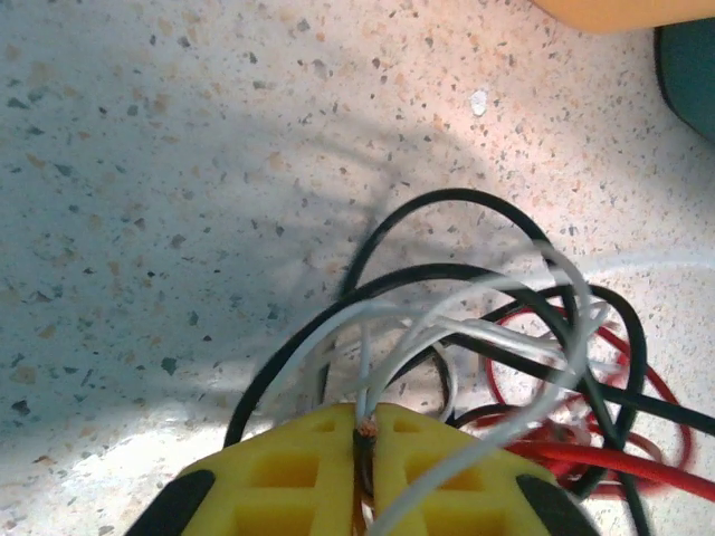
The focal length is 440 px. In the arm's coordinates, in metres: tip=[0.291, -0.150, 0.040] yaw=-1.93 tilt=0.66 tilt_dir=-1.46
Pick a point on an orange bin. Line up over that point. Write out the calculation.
Orange bin: pixel (592, 21)
Where the gripper would land: (301, 376)
Offset right in the image ≈ 0.094 m
Offset up in the image ≈ 0.102 m
Image right, in the arm's axes = (cos(yaw), sin(yaw)) = (cos(-1.93), sin(-1.93)) = (-0.352, -0.936)
Image up, in the arm's axes = (-sin(yaw), cos(yaw)) = (0.936, -0.352)
Move = offset right * image right + offset up * image up = 0.094 * (-0.352, -0.936) + 0.102 * (0.936, -0.352) = (0.062, -0.124) m
Target = tip + move = (0.291, -0.150) + (0.062, -0.124) = (0.353, -0.274) m
Length of the move = sqrt(0.062^2 + (-0.124)^2) = 0.139 m
Lined up already (within 0.02 m)? 0.139 >= 0.02, so no
